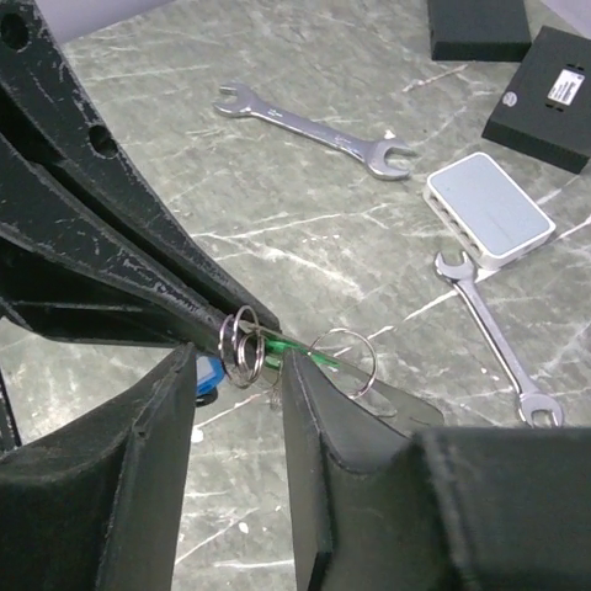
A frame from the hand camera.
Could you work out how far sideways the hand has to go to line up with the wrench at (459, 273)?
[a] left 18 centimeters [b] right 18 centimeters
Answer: [b] right 18 centimeters
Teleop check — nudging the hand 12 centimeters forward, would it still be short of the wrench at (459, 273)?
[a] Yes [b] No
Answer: [a] Yes
